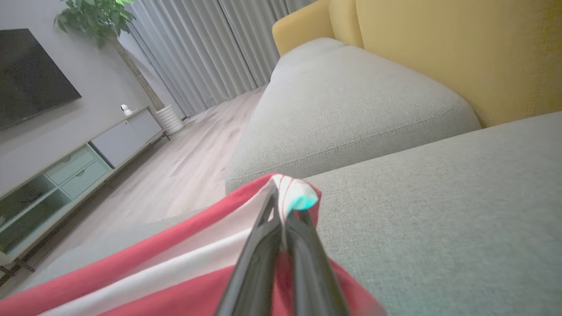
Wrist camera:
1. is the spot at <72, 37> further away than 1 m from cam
yes
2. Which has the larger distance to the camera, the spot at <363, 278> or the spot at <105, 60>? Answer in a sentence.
The farther one is the spot at <105, 60>.
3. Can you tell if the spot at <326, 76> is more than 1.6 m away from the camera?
no
